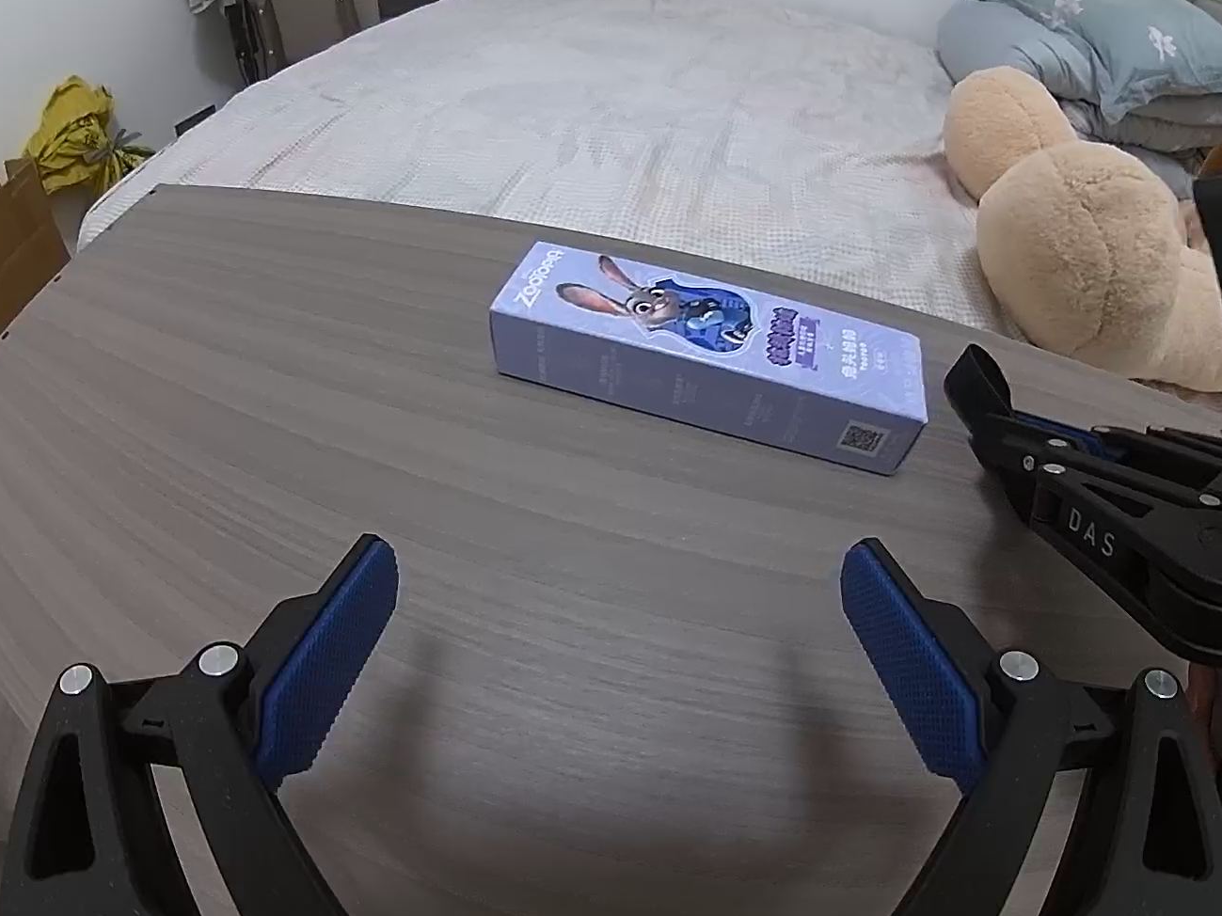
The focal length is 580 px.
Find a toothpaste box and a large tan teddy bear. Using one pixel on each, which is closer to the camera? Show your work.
Toothpaste box: at (706, 353), depth ≈ 18.1 cm
Large tan teddy bear: at (1087, 246), depth ≈ 28.7 cm
Depths: 18.1 < 28.7
Answer: toothpaste box
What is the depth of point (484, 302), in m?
0.239
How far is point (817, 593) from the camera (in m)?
0.159
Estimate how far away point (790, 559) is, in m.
0.167
